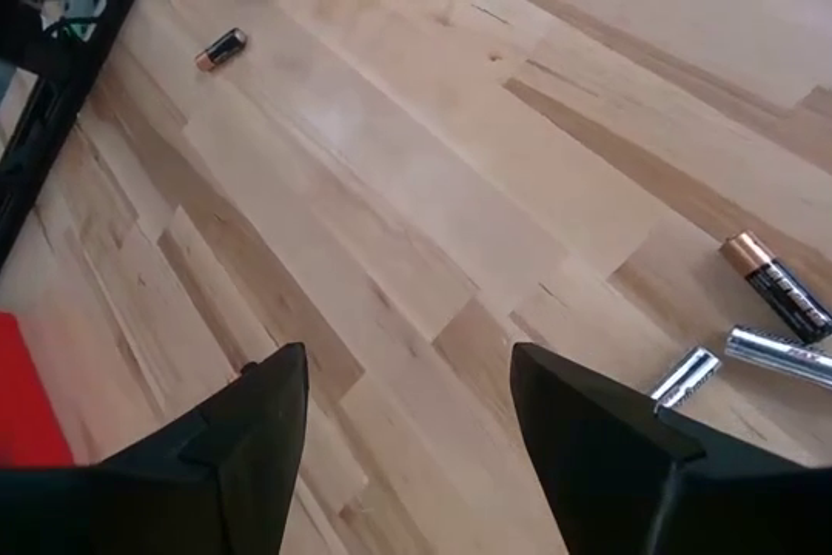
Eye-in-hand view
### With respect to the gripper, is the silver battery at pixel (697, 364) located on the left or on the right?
Right

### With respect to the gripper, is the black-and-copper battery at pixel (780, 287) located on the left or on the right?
Right

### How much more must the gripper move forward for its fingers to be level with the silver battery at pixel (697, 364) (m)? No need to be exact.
~0.09m

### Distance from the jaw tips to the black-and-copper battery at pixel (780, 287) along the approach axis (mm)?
~88mm

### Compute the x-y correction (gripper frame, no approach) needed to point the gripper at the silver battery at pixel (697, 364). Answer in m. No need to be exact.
0.13m right; 0.05m down

